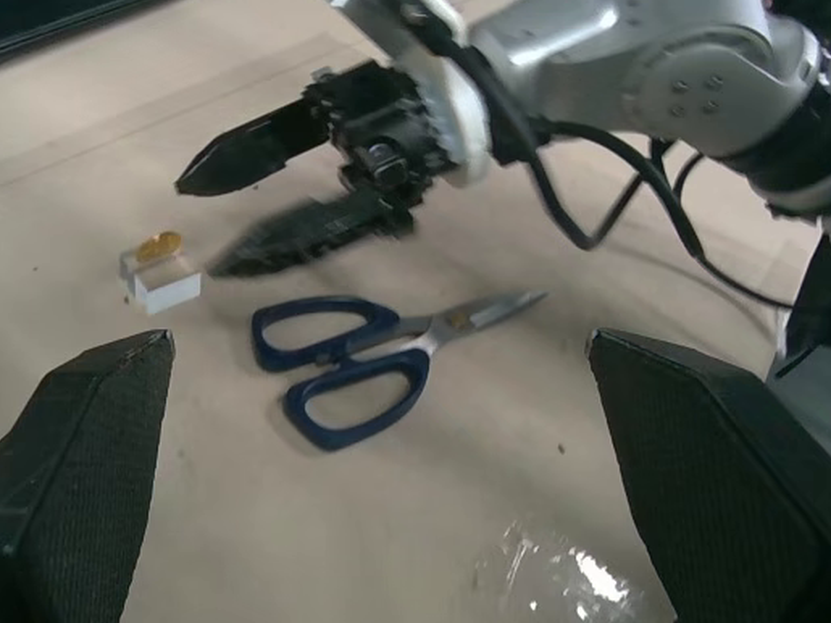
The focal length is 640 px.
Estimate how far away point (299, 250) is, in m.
0.25
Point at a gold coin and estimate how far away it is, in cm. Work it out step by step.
Pixel: (158, 247)
Edge pixels: (136, 253), (182, 238)
Span in the image = sqrt((182 - 136)^2 + (253 - 238)^2) = 48 px
Actual span ≈ 2.5 cm
Distance from the camera = focal length * actual span / span in the image = 640 * 2.5 / 48 = 33.3 cm
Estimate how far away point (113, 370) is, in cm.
7.8
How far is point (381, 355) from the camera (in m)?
0.31
